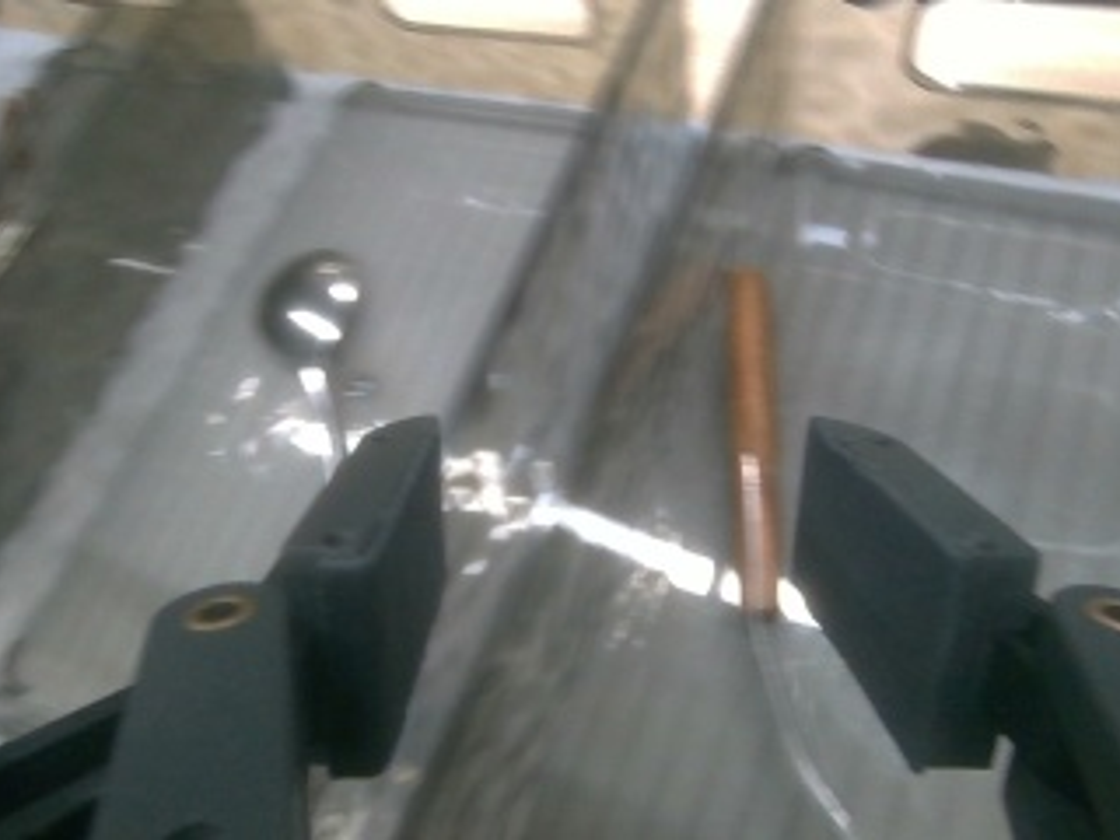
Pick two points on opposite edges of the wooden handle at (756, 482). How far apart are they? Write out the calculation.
True size ≈ 9.5 cm
Edges: (747, 270), (762, 613)
Size in the image = √((762 − 747)² + (613 − 270)²) = 343 px
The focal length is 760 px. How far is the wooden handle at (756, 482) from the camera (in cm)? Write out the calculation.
Depth = focal length × true size / size in the image = 760 × 9.5 / 343 = 21.0 cm
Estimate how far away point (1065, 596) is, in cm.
6.7
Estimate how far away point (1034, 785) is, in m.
0.065
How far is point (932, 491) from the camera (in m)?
0.078
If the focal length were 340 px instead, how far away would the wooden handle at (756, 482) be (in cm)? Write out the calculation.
Depth = focal length × true size / size in the image = 340 × 9.5 / 343 = 9.4 cm
